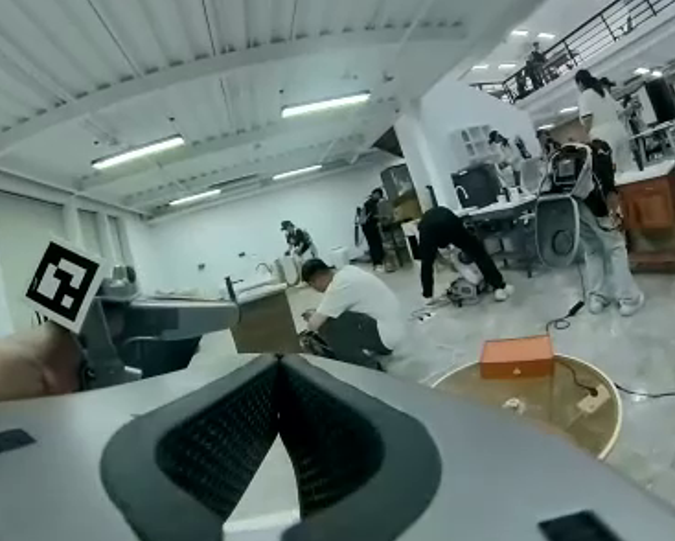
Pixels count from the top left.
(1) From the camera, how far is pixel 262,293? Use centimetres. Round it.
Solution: approximately 207 cm
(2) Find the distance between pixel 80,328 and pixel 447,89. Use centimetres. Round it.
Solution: approximately 664 cm
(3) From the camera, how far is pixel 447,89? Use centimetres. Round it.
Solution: approximately 500 cm
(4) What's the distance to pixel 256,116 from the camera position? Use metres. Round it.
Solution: approximately 3.46 m
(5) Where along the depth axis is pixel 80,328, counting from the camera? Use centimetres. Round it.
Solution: approximately 16 cm
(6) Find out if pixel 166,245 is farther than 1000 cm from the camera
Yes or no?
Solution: no
